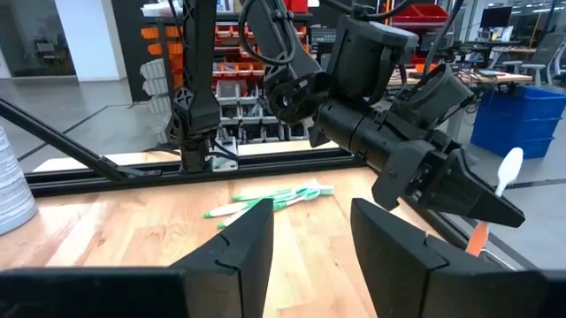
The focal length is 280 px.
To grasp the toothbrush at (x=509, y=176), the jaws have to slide right.
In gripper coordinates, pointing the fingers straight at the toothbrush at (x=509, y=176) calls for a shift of 17 centimeters to the right and 3 centimeters down.
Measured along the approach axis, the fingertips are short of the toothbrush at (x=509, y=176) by 11 centimeters.
